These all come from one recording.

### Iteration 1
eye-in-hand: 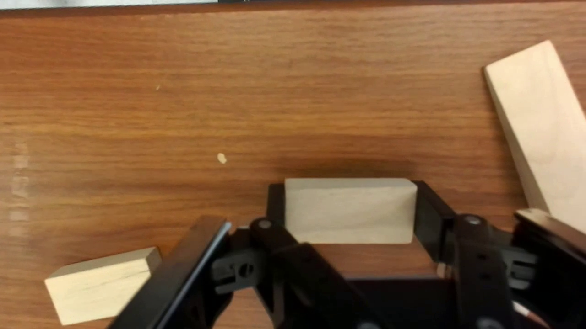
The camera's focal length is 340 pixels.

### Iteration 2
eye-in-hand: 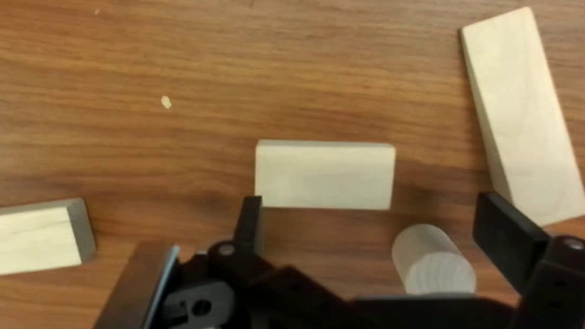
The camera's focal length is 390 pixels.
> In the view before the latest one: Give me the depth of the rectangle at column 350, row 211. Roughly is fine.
That's 6 inches.
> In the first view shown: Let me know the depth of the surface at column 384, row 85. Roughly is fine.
Roughly 6 inches.
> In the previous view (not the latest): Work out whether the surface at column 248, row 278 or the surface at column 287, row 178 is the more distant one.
the surface at column 287, row 178
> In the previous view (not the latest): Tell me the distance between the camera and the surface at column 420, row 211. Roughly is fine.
Roughly 6 inches.
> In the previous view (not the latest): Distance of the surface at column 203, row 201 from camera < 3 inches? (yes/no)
No.
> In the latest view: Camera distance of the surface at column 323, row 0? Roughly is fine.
Around 7 inches.
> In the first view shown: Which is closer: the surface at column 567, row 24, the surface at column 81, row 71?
The surface at column 567, row 24.
